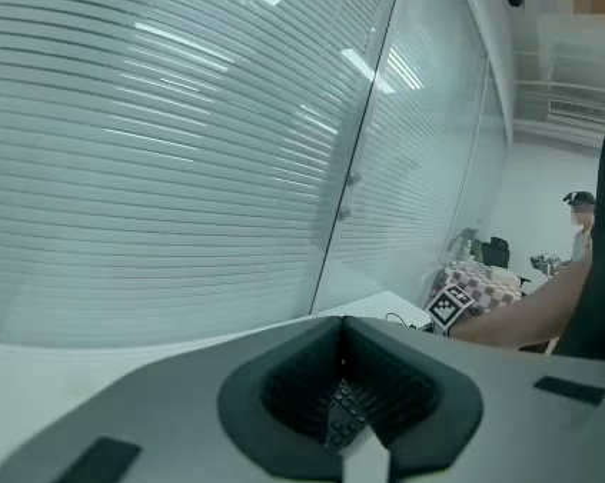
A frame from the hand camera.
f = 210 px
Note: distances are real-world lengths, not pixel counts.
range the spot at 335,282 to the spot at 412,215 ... 530 millimetres
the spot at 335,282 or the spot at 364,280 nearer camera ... The spot at 335,282
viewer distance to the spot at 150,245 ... 390 millimetres
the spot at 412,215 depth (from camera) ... 950 millimetres
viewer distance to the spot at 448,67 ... 717 millimetres
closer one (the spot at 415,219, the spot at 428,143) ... The spot at 428,143
